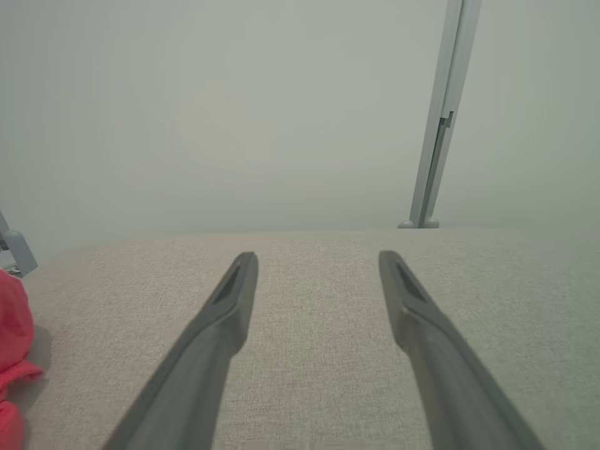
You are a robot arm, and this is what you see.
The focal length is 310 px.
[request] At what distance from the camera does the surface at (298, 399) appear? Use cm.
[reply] about 21.0 centimeters
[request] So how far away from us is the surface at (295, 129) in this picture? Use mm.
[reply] about 660 millimeters
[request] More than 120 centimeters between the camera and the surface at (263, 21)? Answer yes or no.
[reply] no
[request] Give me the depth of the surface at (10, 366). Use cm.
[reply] about 21.6 centimeters
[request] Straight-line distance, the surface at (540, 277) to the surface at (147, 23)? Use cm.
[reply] about 73.5 centimeters
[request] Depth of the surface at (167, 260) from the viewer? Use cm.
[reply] about 38.9 centimeters
